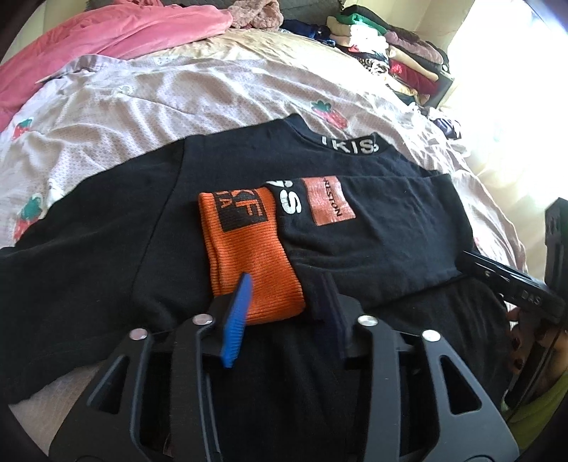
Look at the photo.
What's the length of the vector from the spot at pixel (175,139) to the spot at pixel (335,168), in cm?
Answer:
16.4
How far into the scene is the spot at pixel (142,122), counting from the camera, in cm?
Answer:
17.7
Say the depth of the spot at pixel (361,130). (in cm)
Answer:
29.0
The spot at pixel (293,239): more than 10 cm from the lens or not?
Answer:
Yes.
